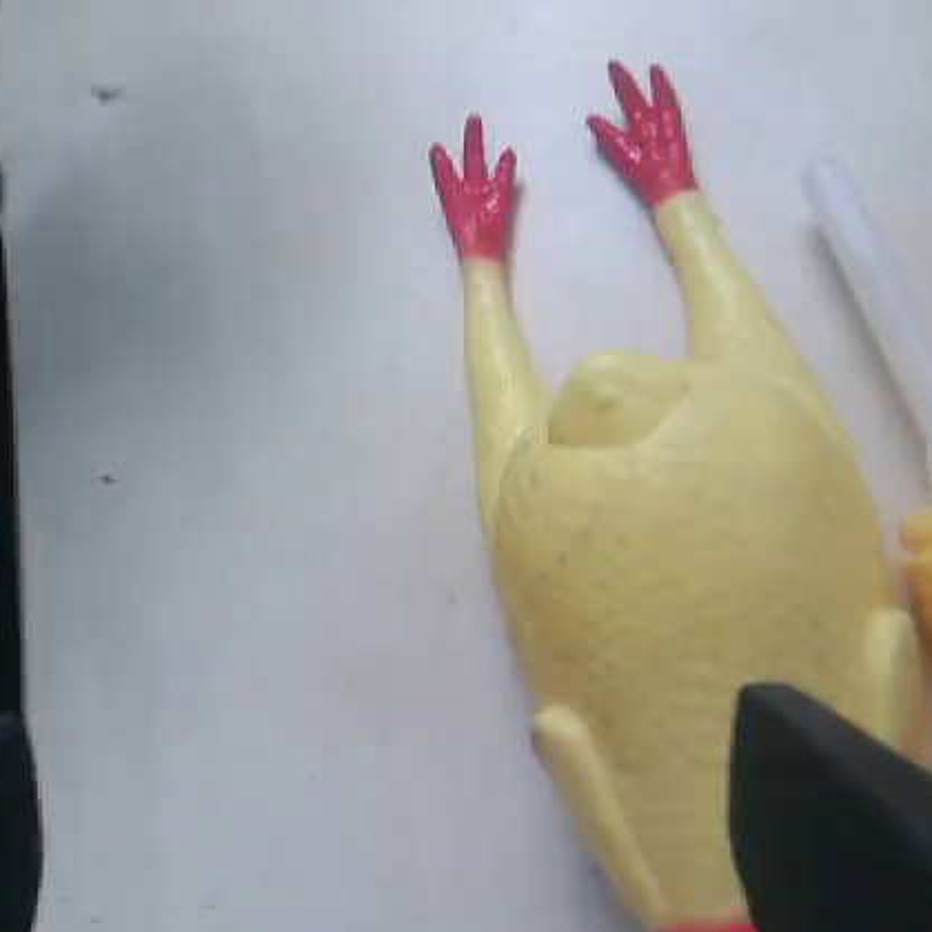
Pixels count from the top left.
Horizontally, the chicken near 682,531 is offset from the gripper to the right.
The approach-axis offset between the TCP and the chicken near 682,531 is 4.0 in.
